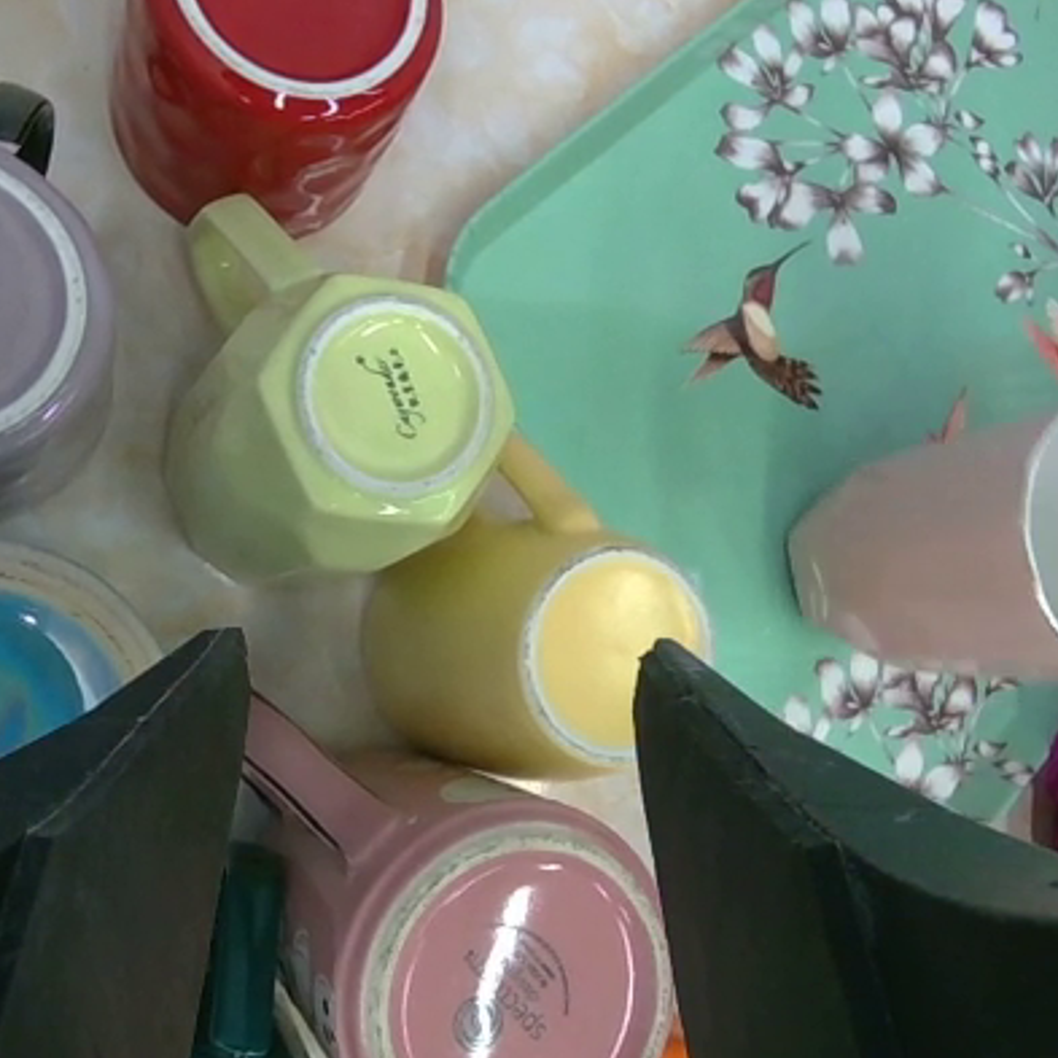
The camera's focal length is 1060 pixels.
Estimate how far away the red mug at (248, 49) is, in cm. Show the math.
Real size ≈ 8.2 cm
Edge pixels: (124, 34), (426, 71)
Size in the image = √((426 − 124)² + (71 − 34)²) = 304 px
Distance from the camera = focal length × real size ÷ size in the image = 1060 × 8.2 ÷ 304 = 28.6 cm
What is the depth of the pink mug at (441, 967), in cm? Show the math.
Real size ≈ 9.6 cm
Edge pixels: (286, 914), (662, 1044)
Size in the image = √((662 − 286)² + (1044 − 914)²) = 398 px
Distance from the camera = focal length × real size ÷ size in the image = 1060 × 9.6 ÷ 398 = 25.6 cm
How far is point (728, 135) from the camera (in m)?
0.412
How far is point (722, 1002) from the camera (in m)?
0.102
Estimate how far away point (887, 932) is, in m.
0.064
